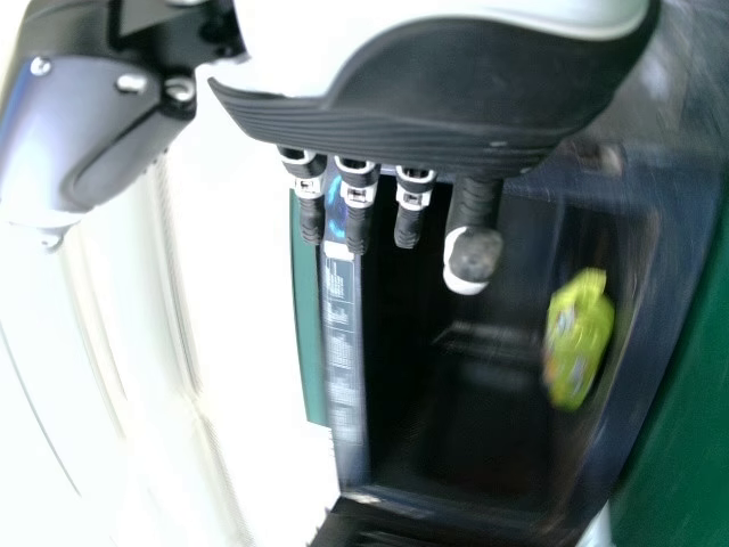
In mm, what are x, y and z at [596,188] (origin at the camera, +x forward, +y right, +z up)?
(208, 118, 32)

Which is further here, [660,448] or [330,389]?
[330,389]

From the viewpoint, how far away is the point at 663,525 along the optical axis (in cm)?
17.1

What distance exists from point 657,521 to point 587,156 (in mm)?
222

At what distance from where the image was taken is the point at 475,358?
0.486 meters

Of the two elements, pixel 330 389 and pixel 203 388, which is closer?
pixel 330 389

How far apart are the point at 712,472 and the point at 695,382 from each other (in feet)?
0.188

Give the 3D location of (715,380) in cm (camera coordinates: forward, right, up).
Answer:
(16.9, 17.8, -7.1)

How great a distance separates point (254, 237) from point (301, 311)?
0.148m

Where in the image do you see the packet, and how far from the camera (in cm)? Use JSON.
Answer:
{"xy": [579, 340], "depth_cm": 25.2}

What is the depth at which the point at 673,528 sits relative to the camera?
160 mm

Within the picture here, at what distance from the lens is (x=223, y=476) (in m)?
0.879

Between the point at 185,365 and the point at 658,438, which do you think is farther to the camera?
the point at 185,365

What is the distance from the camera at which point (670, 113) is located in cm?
16.6

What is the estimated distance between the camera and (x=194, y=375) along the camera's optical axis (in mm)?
813

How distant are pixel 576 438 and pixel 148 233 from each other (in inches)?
30.03

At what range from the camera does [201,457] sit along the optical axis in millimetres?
873

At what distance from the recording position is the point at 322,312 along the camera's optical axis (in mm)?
291
